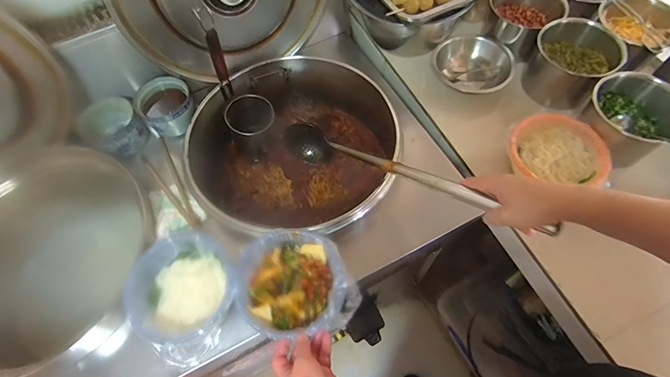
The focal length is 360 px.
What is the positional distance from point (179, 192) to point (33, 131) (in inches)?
12.23

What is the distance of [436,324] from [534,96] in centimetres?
93.3

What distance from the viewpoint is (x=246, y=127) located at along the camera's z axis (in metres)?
0.884

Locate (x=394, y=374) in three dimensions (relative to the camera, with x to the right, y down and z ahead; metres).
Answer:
(0.221, 0.691, 1.335)

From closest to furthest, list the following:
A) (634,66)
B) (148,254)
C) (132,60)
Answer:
(148,254) < (132,60) < (634,66)

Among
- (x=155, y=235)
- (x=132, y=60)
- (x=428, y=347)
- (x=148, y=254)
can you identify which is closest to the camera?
(x=148, y=254)

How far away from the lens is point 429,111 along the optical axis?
3.017 feet

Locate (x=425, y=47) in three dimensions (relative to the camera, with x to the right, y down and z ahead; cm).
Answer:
(23.3, -36.4, 92.7)

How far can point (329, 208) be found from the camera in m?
0.884

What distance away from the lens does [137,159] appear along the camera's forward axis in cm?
82.8

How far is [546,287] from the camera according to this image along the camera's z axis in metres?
0.715

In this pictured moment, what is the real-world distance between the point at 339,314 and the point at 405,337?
0.918 metres

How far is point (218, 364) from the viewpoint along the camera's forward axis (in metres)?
0.762

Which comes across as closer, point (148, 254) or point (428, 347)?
point (148, 254)

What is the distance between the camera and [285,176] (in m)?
0.912

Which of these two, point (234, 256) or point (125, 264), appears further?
point (125, 264)

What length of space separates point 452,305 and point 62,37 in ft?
4.154

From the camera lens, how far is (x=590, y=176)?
73.8 cm

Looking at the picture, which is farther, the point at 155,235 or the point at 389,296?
the point at 389,296

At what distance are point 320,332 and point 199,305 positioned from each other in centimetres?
23.3

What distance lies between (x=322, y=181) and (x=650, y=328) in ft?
2.311

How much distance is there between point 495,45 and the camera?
0.897 metres

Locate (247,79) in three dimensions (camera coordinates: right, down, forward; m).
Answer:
(-0.213, -0.264, 0.872)
